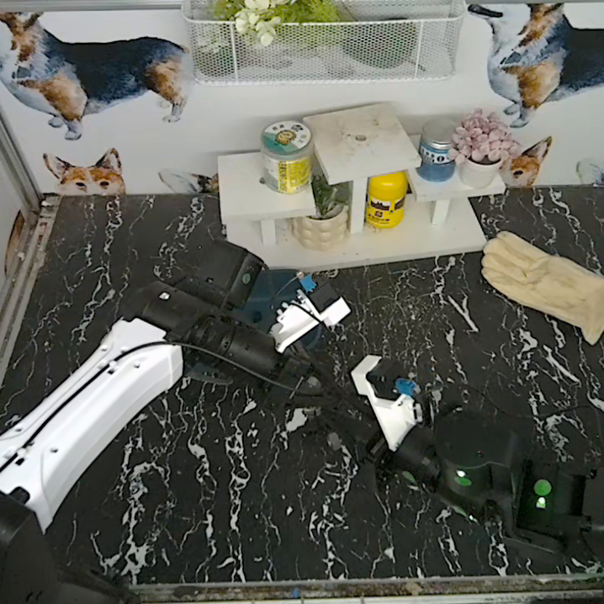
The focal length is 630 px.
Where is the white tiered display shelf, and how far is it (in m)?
(362, 199), 1.098 m
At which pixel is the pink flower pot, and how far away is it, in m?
(480, 146), 0.946 m
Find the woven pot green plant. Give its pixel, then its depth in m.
(326, 229), 1.081 m
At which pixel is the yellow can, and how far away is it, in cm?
(388, 193), 109.5 cm
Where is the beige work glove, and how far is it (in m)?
(570, 294), 1.084 m
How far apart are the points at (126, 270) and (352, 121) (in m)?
0.477
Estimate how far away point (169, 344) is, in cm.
54.7
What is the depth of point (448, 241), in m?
1.155
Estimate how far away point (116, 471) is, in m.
0.895
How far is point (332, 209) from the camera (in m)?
1.116
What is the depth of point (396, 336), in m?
1.034
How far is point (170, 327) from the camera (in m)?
0.557
